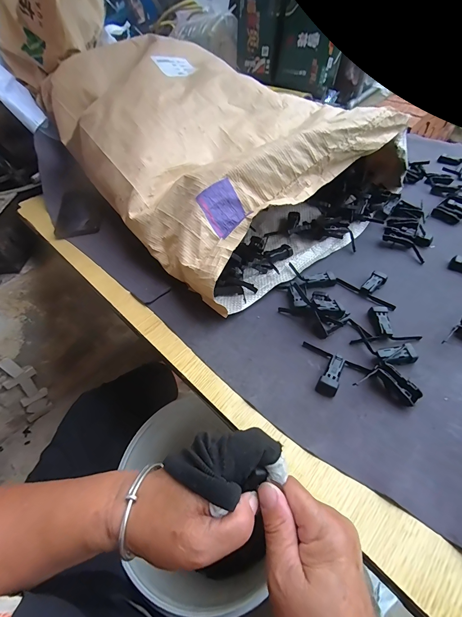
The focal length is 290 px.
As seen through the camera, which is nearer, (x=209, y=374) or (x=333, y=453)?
(x=333, y=453)

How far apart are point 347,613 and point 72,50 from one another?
0.872 meters

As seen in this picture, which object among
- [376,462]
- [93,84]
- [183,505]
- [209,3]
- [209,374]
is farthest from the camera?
[209,3]

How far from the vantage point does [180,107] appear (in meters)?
0.501

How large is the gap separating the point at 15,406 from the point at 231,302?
735 millimetres

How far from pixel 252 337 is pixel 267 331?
0.071ft

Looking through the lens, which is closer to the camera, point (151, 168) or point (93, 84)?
point (151, 168)

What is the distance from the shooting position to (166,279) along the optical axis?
0.427 meters

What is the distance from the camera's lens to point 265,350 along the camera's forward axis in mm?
346

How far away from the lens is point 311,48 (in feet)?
3.583

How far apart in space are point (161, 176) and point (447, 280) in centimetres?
45.8

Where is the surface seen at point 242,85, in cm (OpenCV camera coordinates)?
(2.1, -43.1, 55.4)

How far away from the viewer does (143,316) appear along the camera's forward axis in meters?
0.392

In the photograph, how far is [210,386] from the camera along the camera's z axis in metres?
0.322

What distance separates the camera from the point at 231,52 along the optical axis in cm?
127.4

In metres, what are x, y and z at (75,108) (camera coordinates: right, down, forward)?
(-0.311, -0.402, 0.574)

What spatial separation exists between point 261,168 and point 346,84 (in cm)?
130.6

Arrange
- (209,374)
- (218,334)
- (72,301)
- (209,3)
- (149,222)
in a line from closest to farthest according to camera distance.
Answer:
(209,374), (218,334), (149,222), (72,301), (209,3)

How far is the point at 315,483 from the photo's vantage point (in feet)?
0.834

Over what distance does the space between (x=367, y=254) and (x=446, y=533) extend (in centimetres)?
35.4

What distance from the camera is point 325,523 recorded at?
0.622ft

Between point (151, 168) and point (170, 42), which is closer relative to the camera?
point (151, 168)

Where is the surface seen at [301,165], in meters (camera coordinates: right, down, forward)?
(0.098, -0.198, 0.396)
